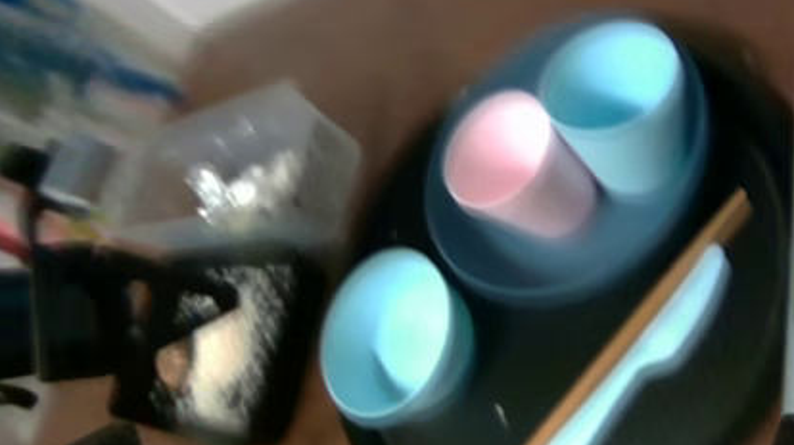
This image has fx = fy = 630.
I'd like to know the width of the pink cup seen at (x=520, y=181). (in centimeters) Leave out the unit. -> 6.7
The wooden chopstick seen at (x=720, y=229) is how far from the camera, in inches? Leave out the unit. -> 14.1
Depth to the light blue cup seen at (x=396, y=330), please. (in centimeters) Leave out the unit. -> 48.8
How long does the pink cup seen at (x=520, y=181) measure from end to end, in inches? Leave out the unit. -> 3.9
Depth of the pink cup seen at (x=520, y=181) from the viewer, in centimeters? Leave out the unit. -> 38.0
